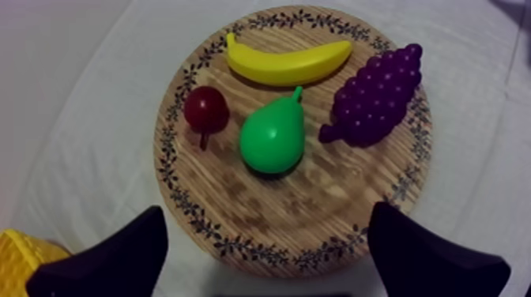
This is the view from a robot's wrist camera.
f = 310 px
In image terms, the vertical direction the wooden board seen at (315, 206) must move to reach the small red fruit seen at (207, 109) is up.
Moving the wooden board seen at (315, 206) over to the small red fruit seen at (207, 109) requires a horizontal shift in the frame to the left.
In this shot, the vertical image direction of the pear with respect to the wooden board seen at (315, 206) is up.
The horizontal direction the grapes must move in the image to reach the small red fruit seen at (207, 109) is left.
